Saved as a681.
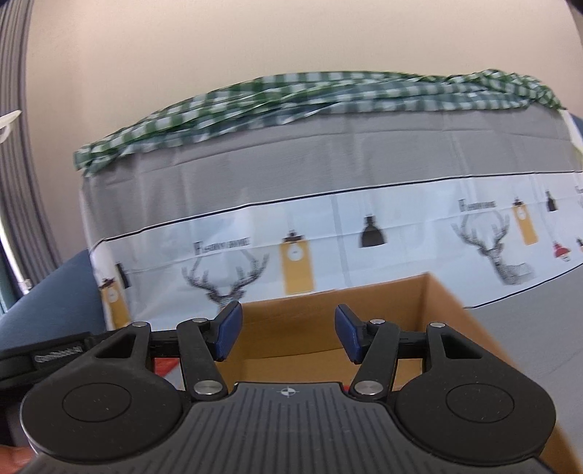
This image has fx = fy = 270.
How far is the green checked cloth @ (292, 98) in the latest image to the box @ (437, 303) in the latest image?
around 484 mm
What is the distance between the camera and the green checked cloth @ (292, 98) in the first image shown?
around 528 mm
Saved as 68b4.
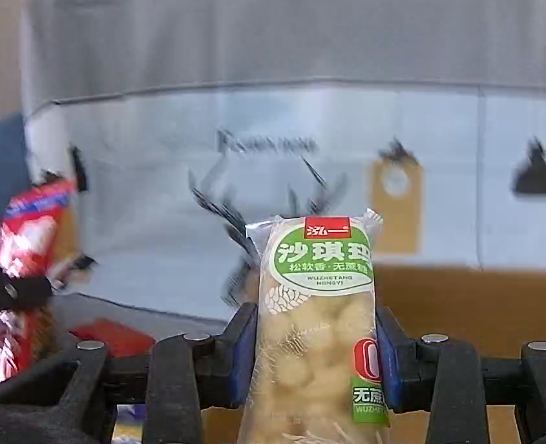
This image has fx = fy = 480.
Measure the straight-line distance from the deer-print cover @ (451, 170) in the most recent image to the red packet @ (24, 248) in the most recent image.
around 447 mm
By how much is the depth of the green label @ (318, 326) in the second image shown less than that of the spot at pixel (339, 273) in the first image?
430 mm
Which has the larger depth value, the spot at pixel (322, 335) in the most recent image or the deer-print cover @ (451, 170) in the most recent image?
the deer-print cover @ (451, 170) in the most recent image
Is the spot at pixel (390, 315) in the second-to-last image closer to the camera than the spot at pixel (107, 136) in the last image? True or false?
true
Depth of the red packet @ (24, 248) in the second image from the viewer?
around 249 mm
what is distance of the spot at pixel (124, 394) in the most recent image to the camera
around 88 mm
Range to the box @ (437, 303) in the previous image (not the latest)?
around 311 mm
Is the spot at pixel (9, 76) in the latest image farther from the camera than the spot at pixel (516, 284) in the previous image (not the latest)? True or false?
true
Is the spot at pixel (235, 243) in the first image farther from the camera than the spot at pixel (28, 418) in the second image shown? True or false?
true
